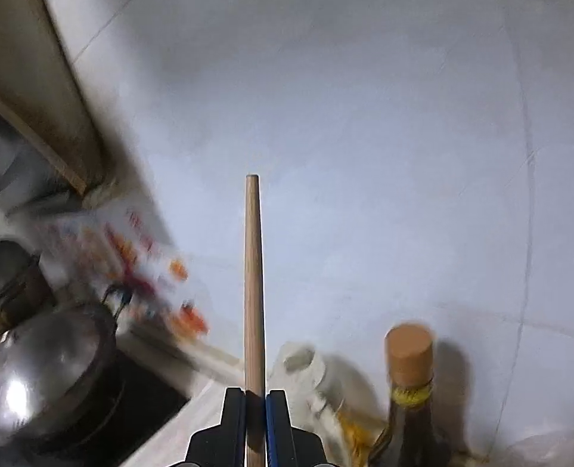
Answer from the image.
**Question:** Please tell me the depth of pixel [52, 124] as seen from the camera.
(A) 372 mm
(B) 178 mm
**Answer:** A

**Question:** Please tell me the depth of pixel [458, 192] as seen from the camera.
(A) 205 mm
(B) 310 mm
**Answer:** A

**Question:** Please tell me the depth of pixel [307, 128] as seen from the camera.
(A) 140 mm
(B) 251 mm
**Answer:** B

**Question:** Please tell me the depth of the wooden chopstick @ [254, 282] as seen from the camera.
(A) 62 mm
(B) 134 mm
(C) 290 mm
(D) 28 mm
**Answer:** B

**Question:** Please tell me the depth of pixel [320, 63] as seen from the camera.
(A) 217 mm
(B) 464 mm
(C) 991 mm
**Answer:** A

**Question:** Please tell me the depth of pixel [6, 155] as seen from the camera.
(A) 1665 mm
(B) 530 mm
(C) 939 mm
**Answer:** B

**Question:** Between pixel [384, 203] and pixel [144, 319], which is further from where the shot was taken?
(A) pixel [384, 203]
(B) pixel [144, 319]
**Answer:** B

